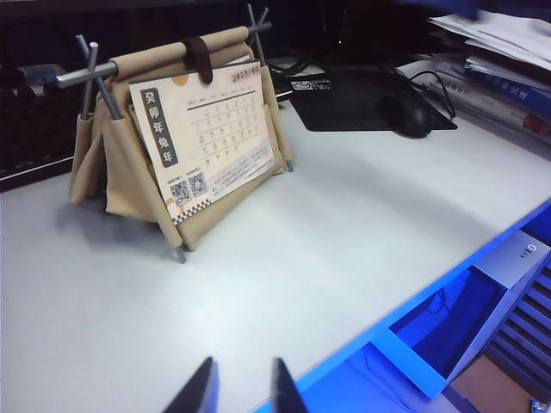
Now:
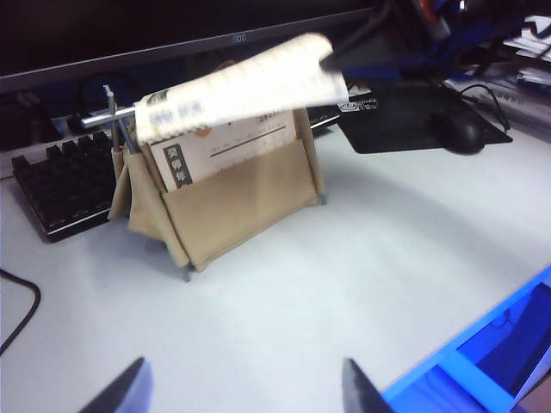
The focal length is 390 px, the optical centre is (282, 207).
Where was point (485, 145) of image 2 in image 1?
[432, 131]
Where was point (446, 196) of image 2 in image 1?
[394, 176]
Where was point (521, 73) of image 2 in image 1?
[468, 62]
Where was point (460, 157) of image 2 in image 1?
[408, 140]
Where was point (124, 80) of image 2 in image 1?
[55, 32]
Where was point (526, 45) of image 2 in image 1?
[474, 35]
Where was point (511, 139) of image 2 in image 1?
[456, 127]
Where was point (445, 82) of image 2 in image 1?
[397, 68]
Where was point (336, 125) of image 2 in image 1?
[288, 101]
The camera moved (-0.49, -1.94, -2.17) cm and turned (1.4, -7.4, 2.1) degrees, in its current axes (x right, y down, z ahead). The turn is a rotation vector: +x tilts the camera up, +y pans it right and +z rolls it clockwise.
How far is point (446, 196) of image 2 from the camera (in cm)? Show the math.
Match in image 1: (394, 176)
Lens distortion: small
Corrected for the turn = (394, 176) rotated by (-1.4, 7.4, -2.1) degrees = (450, 179)
Disparity in y = 179 − 196 = -17 px
Pixels from centre = 179 − 207 = -28 px
Depth = (focal length × move down − pixels from centre × move ahead) ÷ disparity = (390 × (-1.94) − (-28) × (-2.17)) ÷ (-17) = (-756.6 − 60.76) ÷ (-17) = -817.36 ÷ (-17) = 48.1 cm
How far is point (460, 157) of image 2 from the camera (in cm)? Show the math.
Match in image 1: (408, 140)
Lens distortion: small
Corrected for the turn = (408, 140) rotated by (-1.4, 7.4, -2.1) degrees = (463, 141)
Disparity in y = 141 − 157 = -16 px
Pixels from centre = 141 − 207 = -66 px
Depth = (focal length × move down − pixels from centre × move ahead) ÷ disparity = (390 × (-1.94) − (-66) × (-2.17)) ÷ (-16) = (-756.6 − 143.22) ÷ (-16) = -899.82 ÷ (-16) = 56.2 cm
